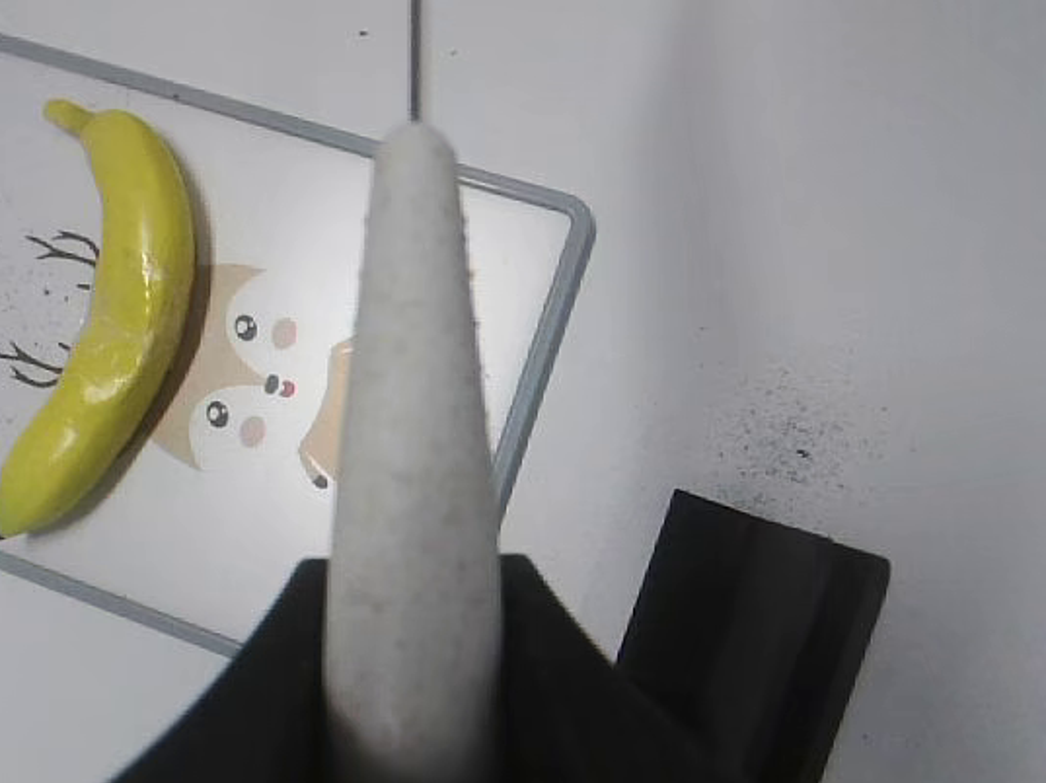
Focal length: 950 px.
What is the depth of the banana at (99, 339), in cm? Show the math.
True size: about 16.2 cm
Opposite edges: (78, 502), (129, 114)
Size in the image = sqrt((129 - 78)^2 + (502 - 114)^2) = 391 px
Depth = focal length * true size / size in the image = 950 * 16.2 / 391 = 39.4 cm
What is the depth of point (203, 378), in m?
0.409
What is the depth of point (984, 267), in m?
0.358
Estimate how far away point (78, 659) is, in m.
0.421
